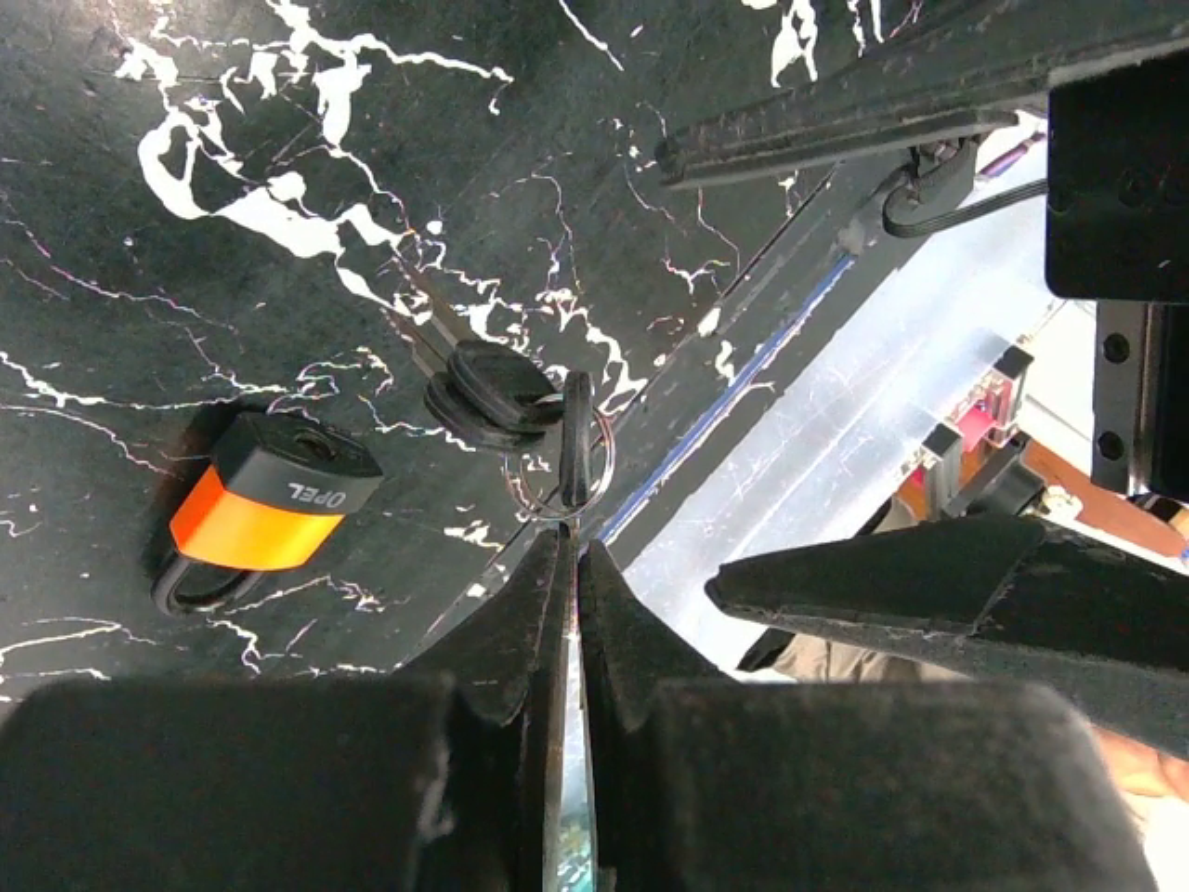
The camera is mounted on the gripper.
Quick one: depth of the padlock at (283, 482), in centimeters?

19

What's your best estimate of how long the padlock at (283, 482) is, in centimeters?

7

